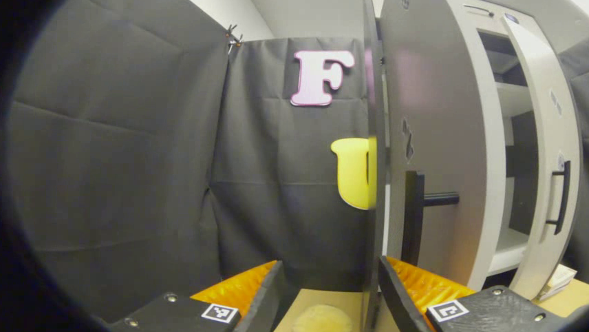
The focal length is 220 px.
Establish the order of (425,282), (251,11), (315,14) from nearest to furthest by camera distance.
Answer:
(425,282)
(251,11)
(315,14)

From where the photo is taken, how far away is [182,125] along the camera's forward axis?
747 mm

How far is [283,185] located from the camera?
2.800 feet

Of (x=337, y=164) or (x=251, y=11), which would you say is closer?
(x=337, y=164)

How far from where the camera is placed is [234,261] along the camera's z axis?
0.84 m

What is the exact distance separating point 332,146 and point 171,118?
0.63 metres

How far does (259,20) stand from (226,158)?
202.4cm

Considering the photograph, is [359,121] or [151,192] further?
[359,121]

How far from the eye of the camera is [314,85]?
2.986 ft

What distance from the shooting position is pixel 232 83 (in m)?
0.95

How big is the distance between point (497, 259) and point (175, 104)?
1.13 metres

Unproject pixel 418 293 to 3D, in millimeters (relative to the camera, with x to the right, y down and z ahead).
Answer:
(61, 80, 85)

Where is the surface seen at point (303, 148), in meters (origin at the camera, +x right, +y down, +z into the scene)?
(0.036, -0.078, 0.865)

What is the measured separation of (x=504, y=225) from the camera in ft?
1.58

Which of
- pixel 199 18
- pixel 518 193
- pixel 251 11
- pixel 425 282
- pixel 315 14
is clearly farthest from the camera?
pixel 315 14

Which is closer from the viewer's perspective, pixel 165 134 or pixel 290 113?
pixel 165 134

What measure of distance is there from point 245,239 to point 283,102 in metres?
0.67

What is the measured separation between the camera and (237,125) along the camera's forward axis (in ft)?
2.98

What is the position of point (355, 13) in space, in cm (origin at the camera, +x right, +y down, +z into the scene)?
(59.1, -190.2, 180.5)

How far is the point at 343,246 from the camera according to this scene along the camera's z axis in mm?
801

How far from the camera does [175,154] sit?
0.71 meters

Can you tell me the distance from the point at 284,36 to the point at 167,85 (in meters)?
2.38

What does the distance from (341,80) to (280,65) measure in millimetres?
312
